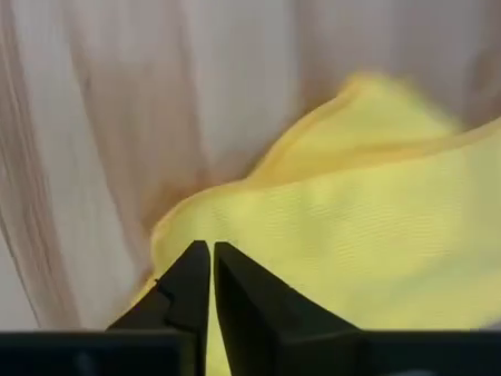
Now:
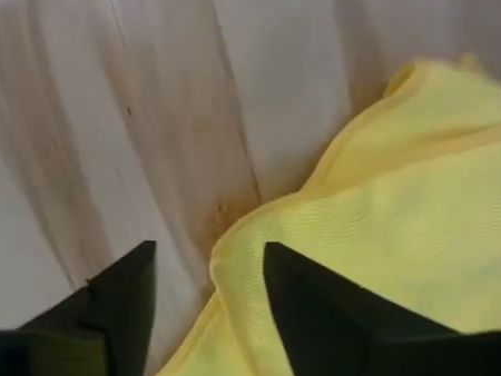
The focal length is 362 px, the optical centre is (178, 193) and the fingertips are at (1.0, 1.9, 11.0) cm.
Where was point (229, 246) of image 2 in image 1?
[172, 224]
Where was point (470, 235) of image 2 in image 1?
[393, 238]
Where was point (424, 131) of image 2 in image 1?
[357, 142]
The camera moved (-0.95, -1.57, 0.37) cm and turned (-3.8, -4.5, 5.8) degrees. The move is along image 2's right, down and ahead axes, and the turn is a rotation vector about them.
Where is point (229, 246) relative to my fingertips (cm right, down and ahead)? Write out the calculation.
In image 1: (172, 224)
Lens distortion: small
With the camera's turn undone = (172, 224) rotated by (3.8, 4.5, -5.8) degrees = (202, 199)
Parallax in y = 199 - 246 = -47 px
Pixels from centre = 199 - 193 = 6 px
Depth = (focal length * move down - pixels from centre * move ahead) / parallax = (362 * (-1.57) - 6 * 0.37) / (-47) = (-568.34 - 2.22) / (-47) = -570.56 / (-47) = 12.1 cm
Right of the camera = (x - centre x) * depth / focal length = (229 - 178) * 12.1 / 362 = 1.7 cm
Down from the camera = (y - centre y) * depth / focal length = (246 - 193) * 12.1 / 362 = 1.8 cm
From the fingertips = (right, down, depth) - fingertips = (1.7, 1.8, 12.1) - (1.0, 1.9, 11.0) = (0.7, -0.1, 1.1) cm
Between the fingers? maybe
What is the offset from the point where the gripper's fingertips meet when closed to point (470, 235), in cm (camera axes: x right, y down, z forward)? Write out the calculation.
In image 1: (393, 238)
Lens distortion: small
With the camera's turn undone = (393, 238) rotated by (3.8, 4.5, -5.8) degrees = (435, 191)
Parallax in y = 191 - 235 = -44 px
Pixels from centre = 191 - 193 = -2 px
Depth = (focal length * move down - pixels from centre * move ahead) / parallax = (362 * (-1.57) - (-2) * 0.37) / (-44) = (-568.34 - (-0.74)) / (-44) = -567.6 / (-44) = 12.9 cm
Right of the camera = (x - centre x) * depth / focal length = (470 - 178) * 12.9 / 362 = 10.4 cm
Down from the camera = (y - centre y) * depth / focal length = (235 - 193) * 12.9 / 362 = 1.5 cm
From the fingertips = (right, down, depth) - fingertips = (10.4, 1.5, 12.9) - (1.0, 1.9, 11.0) = (9.4, -0.4, 1.9) cm
Between the fingers? no
